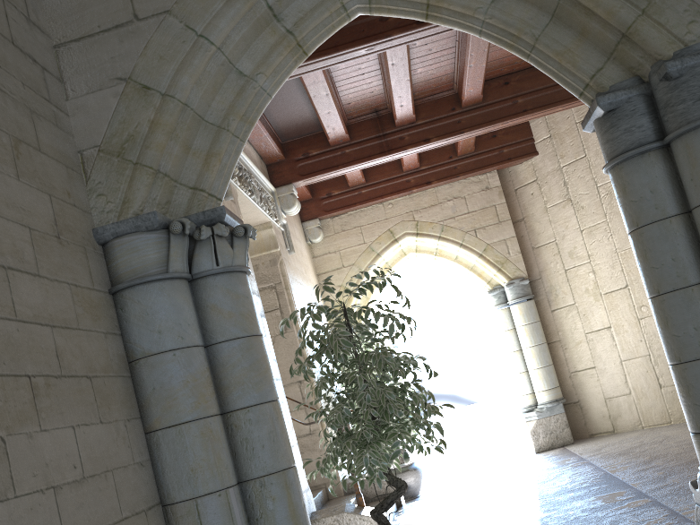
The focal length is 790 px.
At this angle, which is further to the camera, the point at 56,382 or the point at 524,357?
the point at 524,357

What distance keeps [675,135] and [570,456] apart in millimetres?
5134

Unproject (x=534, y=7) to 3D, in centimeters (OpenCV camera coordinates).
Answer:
(63, -86, 272)

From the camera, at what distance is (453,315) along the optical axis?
1007 cm

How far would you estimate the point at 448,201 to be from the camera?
8395 mm

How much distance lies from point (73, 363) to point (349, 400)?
6.32 ft

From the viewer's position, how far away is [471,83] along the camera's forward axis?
634cm

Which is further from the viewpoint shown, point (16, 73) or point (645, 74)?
point (645, 74)

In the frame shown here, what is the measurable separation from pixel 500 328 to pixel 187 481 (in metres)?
6.25

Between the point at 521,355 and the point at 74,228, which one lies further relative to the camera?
the point at 521,355

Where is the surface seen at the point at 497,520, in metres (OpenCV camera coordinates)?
(0.96, 1.67, 5.04)

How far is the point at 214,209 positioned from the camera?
2716mm

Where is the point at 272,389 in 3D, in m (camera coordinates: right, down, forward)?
(-0.27, 0.43, 2.70)

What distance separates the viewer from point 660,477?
4.99m

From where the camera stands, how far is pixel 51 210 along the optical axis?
2325 millimetres

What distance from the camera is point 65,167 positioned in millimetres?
2527

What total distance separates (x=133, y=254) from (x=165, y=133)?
1.37ft

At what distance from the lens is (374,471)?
3.66 m

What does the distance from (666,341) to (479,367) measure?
24.4 feet

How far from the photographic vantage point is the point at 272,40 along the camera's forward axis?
9.25ft

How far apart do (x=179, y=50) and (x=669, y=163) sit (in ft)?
5.40

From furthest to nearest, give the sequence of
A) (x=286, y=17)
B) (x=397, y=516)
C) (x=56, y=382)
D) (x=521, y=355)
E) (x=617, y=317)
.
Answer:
(x=521, y=355)
(x=617, y=317)
(x=397, y=516)
(x=286, y=17)
(x=56, y=382)

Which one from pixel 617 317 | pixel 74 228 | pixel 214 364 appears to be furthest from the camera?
pixel 617 317
